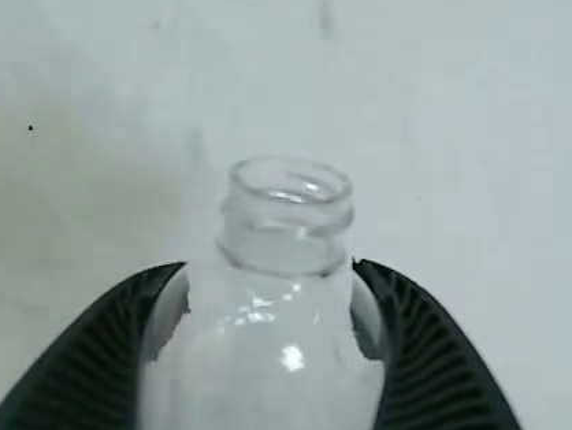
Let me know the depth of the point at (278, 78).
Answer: 6.6 in.
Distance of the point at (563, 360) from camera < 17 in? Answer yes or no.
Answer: Yes.
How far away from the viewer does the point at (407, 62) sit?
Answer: 6.8 in.
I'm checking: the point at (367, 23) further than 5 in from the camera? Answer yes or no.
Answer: Yes.
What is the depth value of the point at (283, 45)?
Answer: 6.6 in.
